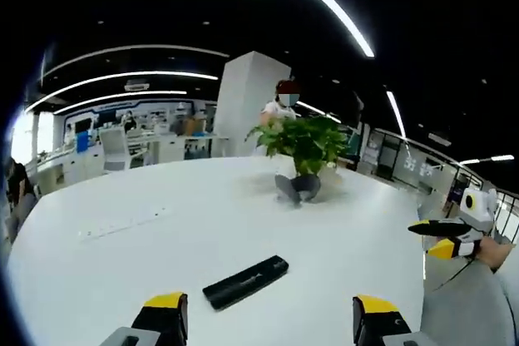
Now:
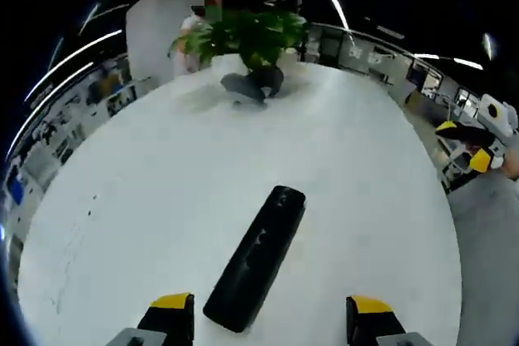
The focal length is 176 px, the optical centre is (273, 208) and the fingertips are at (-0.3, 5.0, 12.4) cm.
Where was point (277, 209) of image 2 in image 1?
[272, 267]
